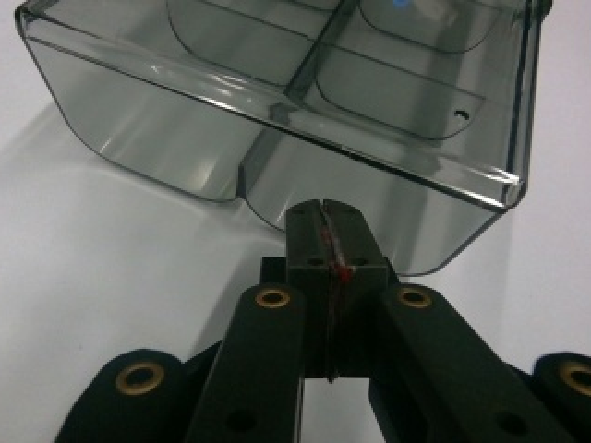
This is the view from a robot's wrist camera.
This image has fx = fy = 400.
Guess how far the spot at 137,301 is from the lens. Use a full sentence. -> The depth of the spot at 137,301 is 0.111 metres.
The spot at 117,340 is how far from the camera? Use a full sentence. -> The range from the camera to the spot at 117,340 is 0.105 metres.
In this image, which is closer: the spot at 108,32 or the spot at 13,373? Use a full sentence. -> Of the spot at 108,32 and the spot at 13,373, the shallower in depth is the spot at 13,373.
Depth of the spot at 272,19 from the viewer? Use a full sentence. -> The spot at 272,19 sits 0.182 metres from the camera.
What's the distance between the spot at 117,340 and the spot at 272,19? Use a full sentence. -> The Euclidean distance from the spot at 117,340 to the spot at 272,19 measures 0.151 metres.
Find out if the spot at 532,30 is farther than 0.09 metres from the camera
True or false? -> true
